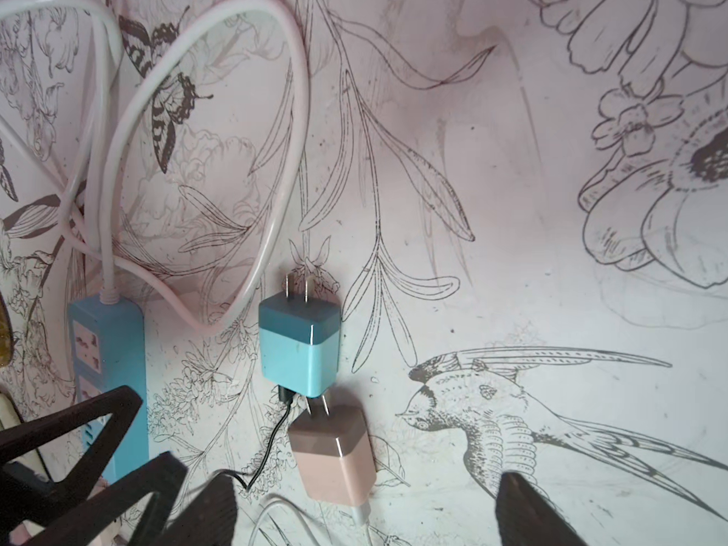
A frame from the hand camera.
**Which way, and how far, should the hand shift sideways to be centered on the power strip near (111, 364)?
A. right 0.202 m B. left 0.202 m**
B

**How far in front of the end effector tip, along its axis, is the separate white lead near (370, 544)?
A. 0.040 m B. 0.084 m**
B

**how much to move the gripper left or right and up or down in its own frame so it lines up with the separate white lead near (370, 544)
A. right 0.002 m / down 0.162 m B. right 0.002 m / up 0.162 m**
A

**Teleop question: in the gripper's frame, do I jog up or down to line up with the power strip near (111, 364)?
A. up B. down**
B

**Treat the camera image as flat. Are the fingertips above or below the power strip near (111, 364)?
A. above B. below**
B

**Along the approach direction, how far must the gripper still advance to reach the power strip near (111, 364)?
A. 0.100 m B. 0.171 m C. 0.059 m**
B

